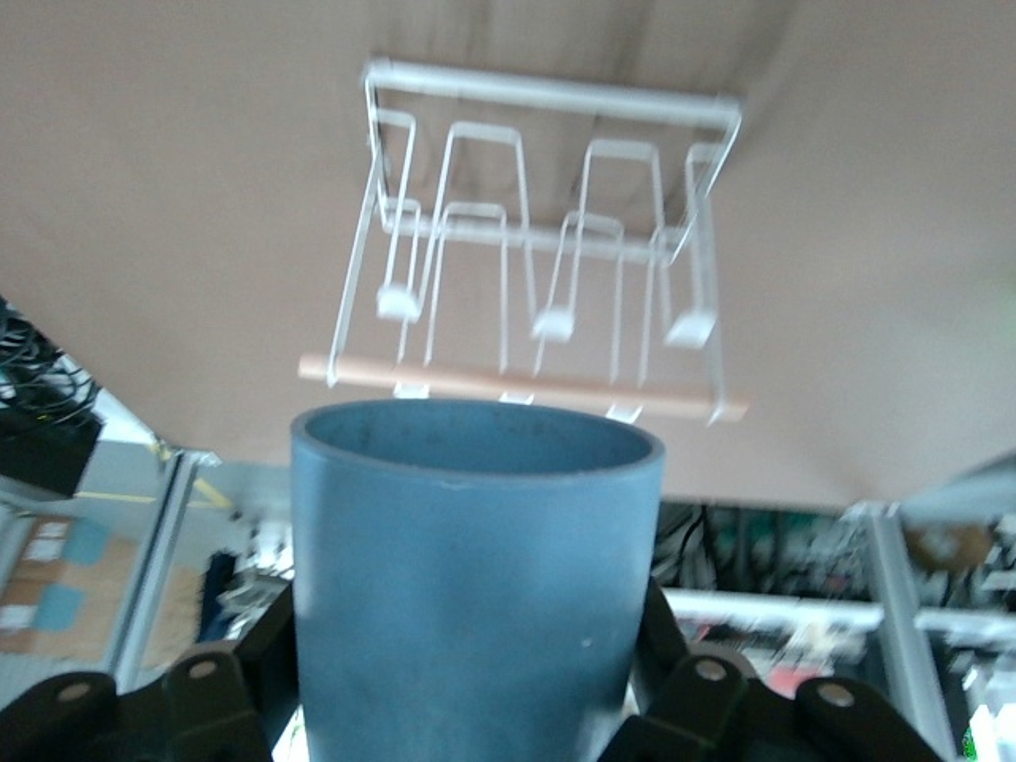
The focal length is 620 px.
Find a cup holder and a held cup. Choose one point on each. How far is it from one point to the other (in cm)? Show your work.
Cup holder: pixel (540, 238), depth: about 48.6 cm
Held cup: pixel (473, 572), depth: about 9.4 cm
Offset across the image: about 14.8 cm
Depth offset = 48.6 - 9.4 = 39.2 cm
Distance = sqrt(offset across the image^2 + depth offset^2) = sqrt(14.8^2 + 39.2^2) = 41.9 cm
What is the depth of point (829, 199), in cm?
43.4
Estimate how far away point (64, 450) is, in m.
0.837
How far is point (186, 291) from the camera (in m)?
0.584
